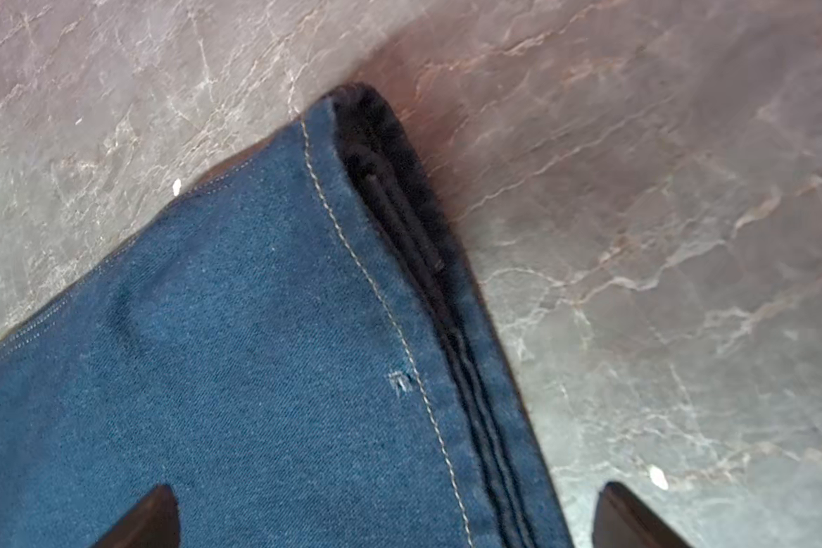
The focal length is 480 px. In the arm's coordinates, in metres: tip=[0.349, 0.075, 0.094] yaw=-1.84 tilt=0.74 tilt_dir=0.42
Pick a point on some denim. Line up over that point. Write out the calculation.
Denim: pixel (268, 362)
Spot straight below the gripper: (480, 425)
Offset right in the image ≈ -0.076 m
Offset up in the image ≈ 0.016 m
Image right, in the arm's axes = (cos(yaw), sin(yaw)) = (cos(-1.84), sin(-1.84)) = (-0.266, -0.964)
Image up, in the arm's axes = (-sin(yaw), cos(yaw)) = (0.964, -0.266)
Move = offset right × image right + offset up × image up = -0.076 × (-0.266, -0.964) + 0.016 × (0.964, -0.266) = (0.036, 0.069) m
Goal = tip + move = (0.349, 0.075) + (0.036, 0.069) = (0.385, 0.144) m
Distance to move = √(0.036² + 0.069²) = 0.078 m
Lined up before moving (within 0.02 m)? 0.078 ≥ 0.02, so no
